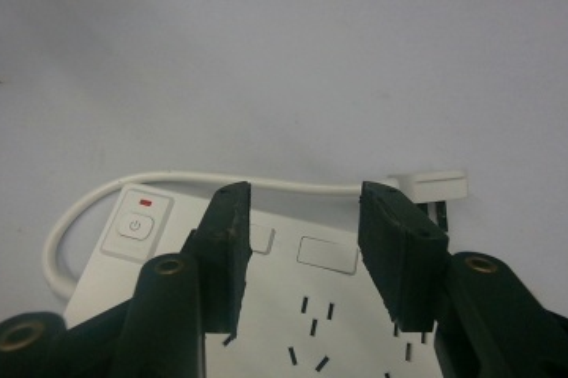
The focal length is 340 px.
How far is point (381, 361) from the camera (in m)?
0.155
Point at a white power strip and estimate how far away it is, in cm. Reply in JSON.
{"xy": [316, 328], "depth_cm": 16.2}
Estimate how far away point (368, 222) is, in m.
0.101
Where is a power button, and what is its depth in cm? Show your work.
Location: (134, 226)
Endpoints: (121, 222), (150, 230)
Size in the image = √((150 - 121)² + (230 - 222)²) = 30 px
Physical size ≈ 1.7 cm
Distance from the camera = focal length · physical size / size in the image = 340 · 1.7 / 30 = 19.3 cm
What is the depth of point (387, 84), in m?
0.252
